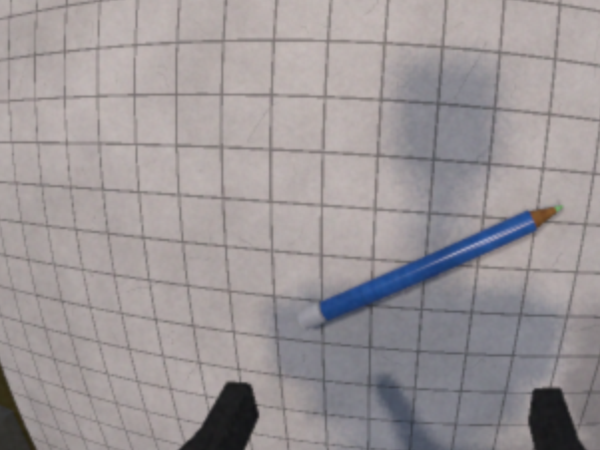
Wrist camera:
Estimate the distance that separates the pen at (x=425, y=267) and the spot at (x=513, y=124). about 6.2cm
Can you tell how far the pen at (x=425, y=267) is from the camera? about 17.2cm
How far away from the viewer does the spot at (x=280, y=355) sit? about 21.1cm
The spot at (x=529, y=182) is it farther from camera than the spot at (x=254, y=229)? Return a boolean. false
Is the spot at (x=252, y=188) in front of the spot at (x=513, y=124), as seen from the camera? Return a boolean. false
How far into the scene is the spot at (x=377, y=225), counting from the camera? about 18.0cm
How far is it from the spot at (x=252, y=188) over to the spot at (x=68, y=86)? about 10.1cm
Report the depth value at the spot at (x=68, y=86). about 19.7cm
